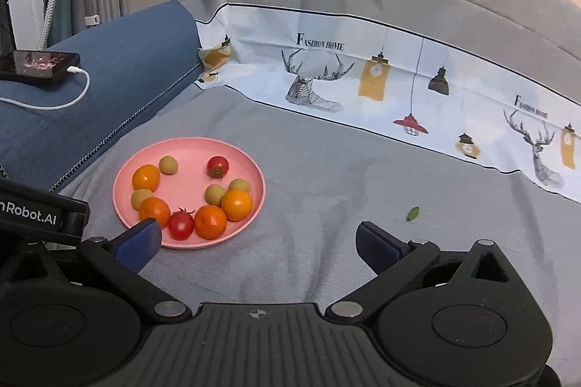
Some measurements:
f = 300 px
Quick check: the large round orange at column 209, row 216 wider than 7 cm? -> No.
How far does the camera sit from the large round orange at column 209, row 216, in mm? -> 319
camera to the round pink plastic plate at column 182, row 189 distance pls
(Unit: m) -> 0.384
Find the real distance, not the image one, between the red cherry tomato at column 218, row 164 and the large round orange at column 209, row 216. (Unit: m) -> 0.099
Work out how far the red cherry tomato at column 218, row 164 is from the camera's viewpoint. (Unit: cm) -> 40.2
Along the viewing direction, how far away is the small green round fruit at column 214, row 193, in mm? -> 362
